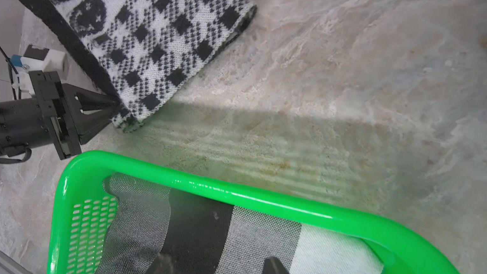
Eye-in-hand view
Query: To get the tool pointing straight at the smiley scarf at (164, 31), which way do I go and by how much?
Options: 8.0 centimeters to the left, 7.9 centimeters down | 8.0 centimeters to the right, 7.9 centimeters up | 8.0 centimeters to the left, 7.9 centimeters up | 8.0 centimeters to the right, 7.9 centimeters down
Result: 8.0 centimeters to the left, 7.9 centimeters up
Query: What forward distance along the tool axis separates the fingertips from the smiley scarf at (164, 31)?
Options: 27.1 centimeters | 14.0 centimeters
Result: 27.1 centimeters
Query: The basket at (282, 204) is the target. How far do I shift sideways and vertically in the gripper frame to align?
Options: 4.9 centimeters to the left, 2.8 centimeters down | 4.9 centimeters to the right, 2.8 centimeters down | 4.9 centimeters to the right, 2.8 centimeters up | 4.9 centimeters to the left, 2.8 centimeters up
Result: 4.9 centimeters to the right, 2.8 centimeters down
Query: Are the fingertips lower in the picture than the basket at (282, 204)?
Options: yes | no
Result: yes
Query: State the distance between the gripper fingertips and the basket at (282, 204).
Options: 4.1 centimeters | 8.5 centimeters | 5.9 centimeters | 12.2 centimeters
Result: 8.5 centimeters
